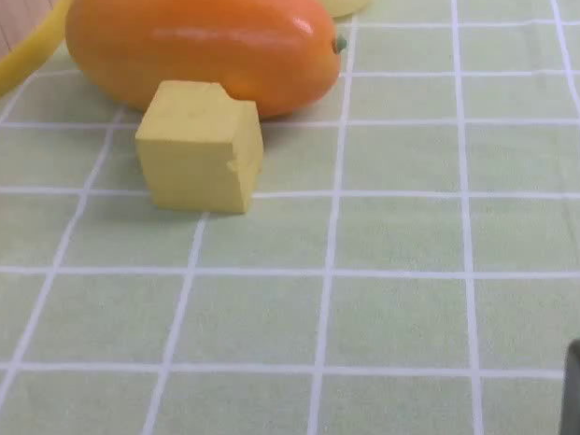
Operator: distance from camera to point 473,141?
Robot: 32.4 centimetres
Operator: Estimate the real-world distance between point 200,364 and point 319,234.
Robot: 6.4 centimetres
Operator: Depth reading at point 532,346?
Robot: 25.5 centimetres
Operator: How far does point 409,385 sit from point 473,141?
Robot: 11.4 centimetres
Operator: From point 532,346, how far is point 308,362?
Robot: 6.9 centimetres
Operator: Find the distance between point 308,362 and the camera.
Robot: 26.2 centimetres
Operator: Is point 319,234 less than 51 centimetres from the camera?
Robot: Yes
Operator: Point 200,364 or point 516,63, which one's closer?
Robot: Point 200,364
